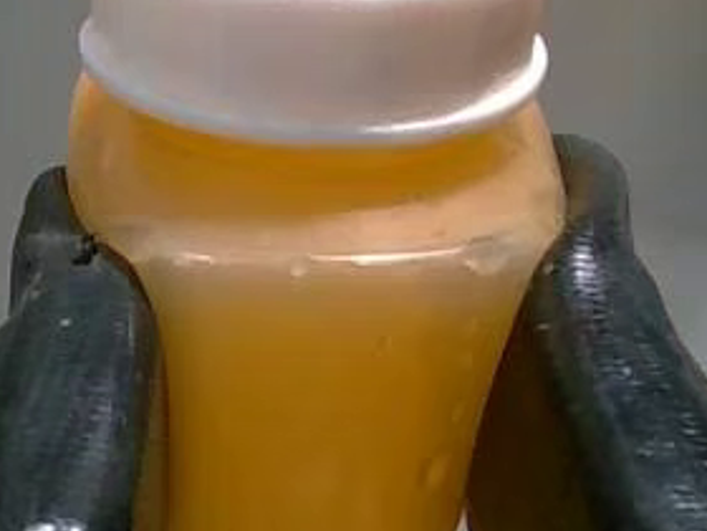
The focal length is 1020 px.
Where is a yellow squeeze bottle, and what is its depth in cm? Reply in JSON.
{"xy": [311, 150], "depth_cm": 6.7}
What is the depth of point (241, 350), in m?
0.071
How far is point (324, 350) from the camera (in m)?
0.070
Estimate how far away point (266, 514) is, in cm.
7.8
